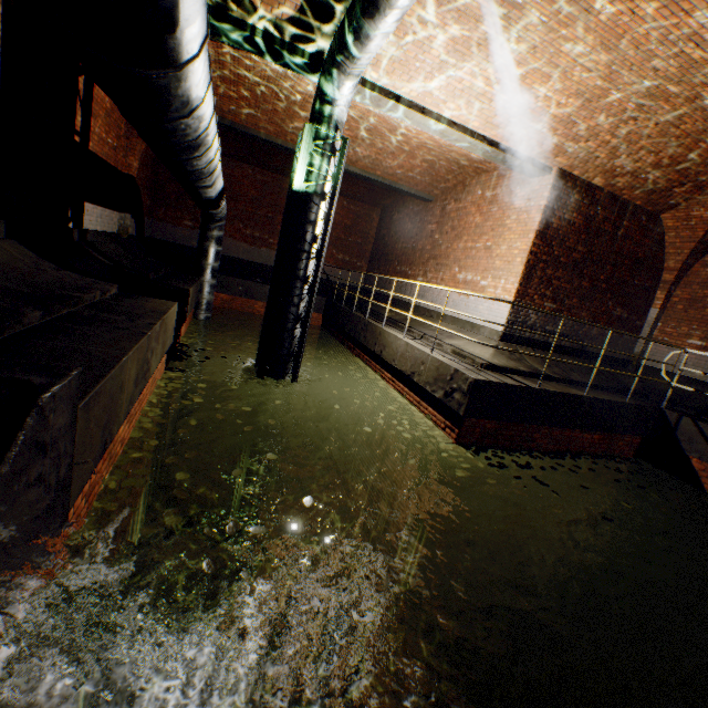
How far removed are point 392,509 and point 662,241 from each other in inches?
388

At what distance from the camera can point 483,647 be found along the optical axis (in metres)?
6.46

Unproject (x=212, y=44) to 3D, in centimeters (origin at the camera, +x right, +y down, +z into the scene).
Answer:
(-272, -596, 682)

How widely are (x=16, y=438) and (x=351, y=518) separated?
8230mm

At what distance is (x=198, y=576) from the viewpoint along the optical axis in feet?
21.3

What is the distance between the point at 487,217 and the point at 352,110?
4.39 metres

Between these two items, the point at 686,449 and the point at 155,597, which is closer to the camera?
the point at 155,597

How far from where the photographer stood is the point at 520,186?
8.67m

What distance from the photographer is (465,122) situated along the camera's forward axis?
270 inches

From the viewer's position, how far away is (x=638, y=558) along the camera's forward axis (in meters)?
7.59

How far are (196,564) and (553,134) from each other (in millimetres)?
10676

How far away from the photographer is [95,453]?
2.51 meters

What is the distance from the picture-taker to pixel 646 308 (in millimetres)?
9914

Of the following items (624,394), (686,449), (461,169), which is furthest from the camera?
(461,169)

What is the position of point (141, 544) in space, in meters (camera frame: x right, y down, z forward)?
(-3.73, 3.34, 6.20)

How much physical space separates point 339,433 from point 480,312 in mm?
5589

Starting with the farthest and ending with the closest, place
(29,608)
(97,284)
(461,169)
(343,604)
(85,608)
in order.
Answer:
1. (461,169)
2. (343,604)
3. (97,284)
4. (85,608)
5. (29,608)

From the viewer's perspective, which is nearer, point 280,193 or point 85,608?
point 85,608

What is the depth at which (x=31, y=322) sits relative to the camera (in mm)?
3117

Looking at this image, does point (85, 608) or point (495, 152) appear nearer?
point (85, 608)

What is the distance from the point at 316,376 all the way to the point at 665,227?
38.7ft

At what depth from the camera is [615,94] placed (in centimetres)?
554

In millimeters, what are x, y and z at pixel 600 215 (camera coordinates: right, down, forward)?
(5921, -3340, 8516)
